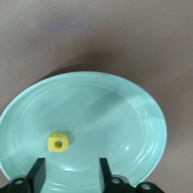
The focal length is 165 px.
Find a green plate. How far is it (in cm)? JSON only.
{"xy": [136, 127], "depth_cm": 20.2}
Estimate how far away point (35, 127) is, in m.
0.194
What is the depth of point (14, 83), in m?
0.175
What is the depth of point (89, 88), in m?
0.172
